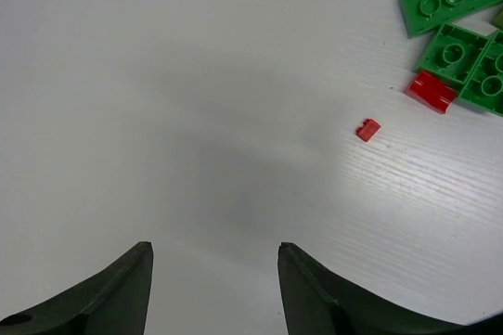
Q: Judging by the image, how wide do you think the dark green lego at (452, 55) is?
A: 3.2 centimeters
Q: What does the red lego at (425, 89) measure lengthwise?
A: 3.1 centimeters
